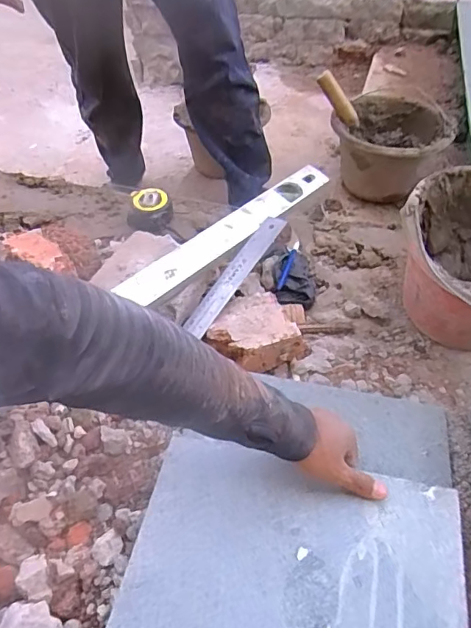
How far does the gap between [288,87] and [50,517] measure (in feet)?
5.799

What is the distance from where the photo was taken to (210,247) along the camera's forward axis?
0.722m

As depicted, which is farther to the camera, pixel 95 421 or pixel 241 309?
pixel 241 309

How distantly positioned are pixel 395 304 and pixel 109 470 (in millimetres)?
477

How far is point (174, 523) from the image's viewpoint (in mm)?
489

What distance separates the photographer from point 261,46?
1.953 metres

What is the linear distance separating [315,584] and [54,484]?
0.973 ft

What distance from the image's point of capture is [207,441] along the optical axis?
0.548 meters

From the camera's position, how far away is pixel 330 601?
44.0cm

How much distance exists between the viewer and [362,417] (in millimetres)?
600

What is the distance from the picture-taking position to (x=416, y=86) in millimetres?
1600

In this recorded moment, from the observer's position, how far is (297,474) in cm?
51.8

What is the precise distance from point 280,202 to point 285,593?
55.1 cm

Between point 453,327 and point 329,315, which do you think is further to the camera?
point 329,315

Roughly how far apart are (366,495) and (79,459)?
32.0 centimetres

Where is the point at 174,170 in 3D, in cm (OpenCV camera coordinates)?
(-21.3, -50.3, 175.2)

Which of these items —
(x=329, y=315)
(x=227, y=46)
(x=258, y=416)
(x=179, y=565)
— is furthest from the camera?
(x=227, y=46)

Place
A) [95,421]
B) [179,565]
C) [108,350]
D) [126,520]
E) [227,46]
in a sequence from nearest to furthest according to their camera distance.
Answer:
[108,350] → [179,565] → [126,520] → [95,421] → [227,46]

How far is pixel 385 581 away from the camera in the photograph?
0.450 m

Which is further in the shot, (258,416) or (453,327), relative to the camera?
(453,327)

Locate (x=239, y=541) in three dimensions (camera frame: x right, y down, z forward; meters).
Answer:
(0.004, 0.216, 0.474)

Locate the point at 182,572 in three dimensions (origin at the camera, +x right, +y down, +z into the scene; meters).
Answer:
(-0.048, 0.237, 0.458)

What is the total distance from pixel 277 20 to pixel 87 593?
1970 mm
